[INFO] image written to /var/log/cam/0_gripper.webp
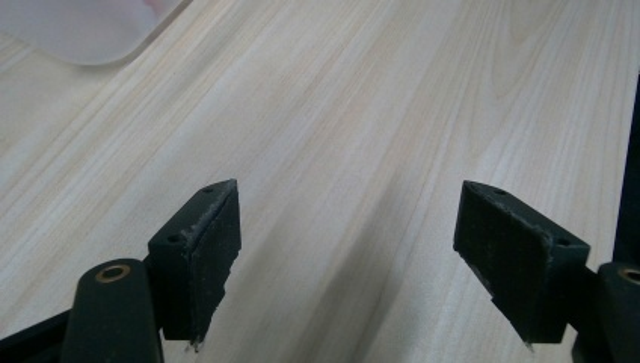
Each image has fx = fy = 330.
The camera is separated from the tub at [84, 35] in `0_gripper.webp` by 0.143 m.
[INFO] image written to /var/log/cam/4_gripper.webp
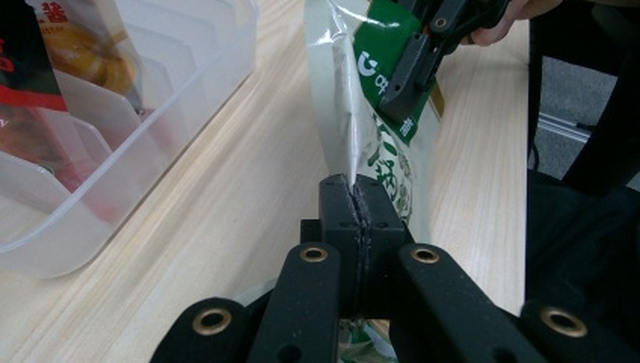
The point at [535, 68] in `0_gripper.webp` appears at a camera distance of 0.175 m.
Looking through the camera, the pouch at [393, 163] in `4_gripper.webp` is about 0.139 m away.
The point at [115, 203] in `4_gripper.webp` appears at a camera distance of 0.169 m.
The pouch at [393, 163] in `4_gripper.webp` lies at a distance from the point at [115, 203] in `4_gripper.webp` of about 0.142 m.
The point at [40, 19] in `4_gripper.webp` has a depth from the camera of 0.150 m.
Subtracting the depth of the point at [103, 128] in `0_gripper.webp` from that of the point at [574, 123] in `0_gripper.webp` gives 0.028 m.
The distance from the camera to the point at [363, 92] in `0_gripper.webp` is 0.157 m.
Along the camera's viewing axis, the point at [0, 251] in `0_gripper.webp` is 0.115 m out.
